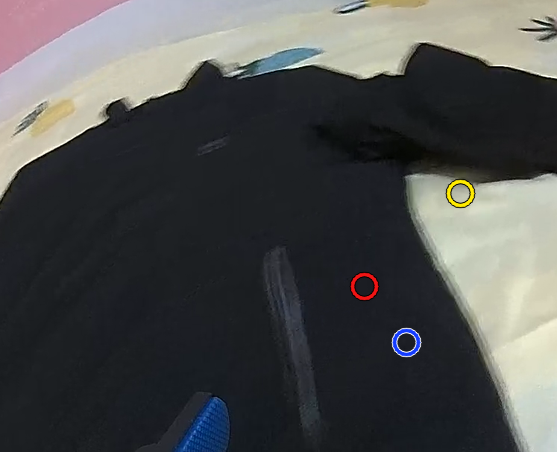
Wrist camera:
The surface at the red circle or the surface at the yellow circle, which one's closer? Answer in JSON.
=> {"value": "surface at the red circle"}
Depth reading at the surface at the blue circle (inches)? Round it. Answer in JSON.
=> {"value_in": 9}
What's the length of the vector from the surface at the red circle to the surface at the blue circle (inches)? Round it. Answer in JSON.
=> {"value_in": 2}
